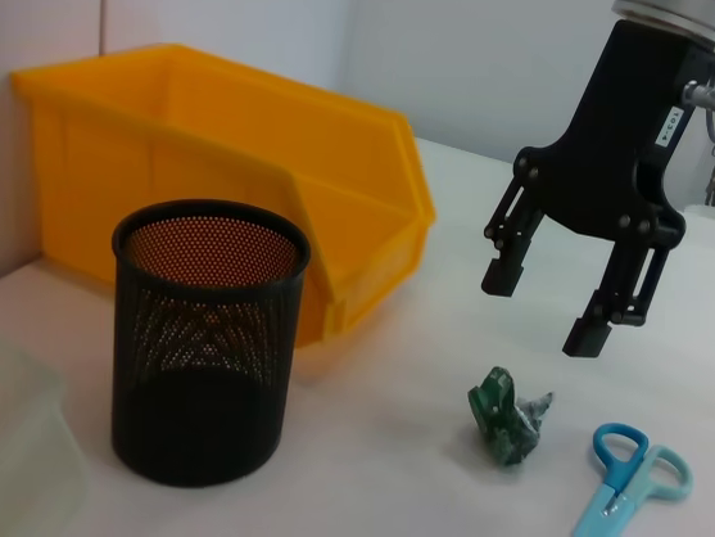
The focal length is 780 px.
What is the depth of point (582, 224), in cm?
34.3
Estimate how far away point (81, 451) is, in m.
0.352
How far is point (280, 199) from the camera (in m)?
0.386
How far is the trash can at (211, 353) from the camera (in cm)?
35.1
